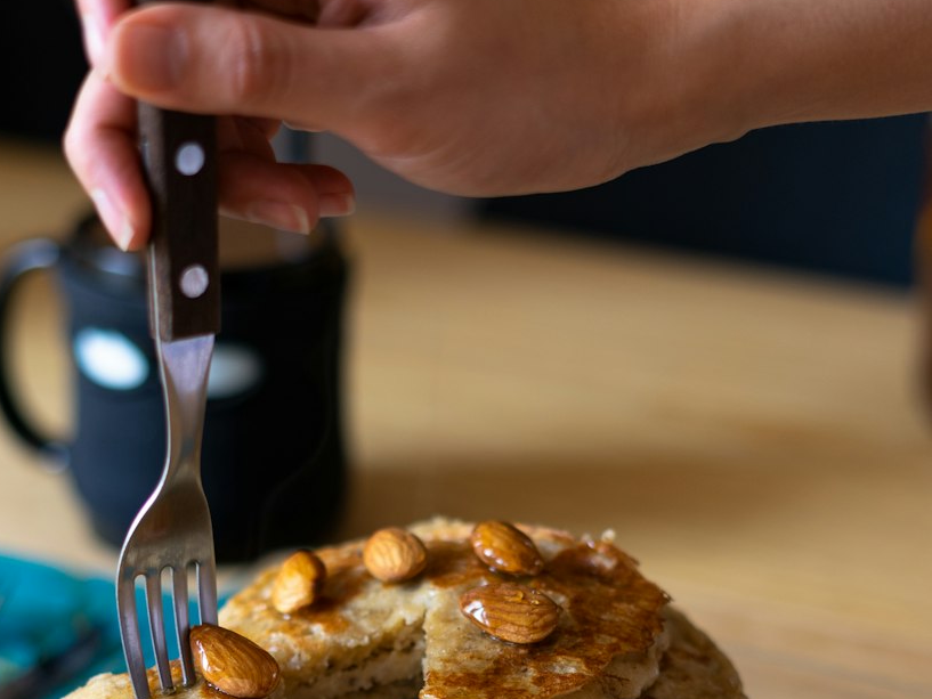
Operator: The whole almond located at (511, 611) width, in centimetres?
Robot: 1.3 centimetres.
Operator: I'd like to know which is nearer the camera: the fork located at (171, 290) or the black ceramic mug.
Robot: The fork.
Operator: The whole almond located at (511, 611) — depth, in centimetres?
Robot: 60.9 centimetres.
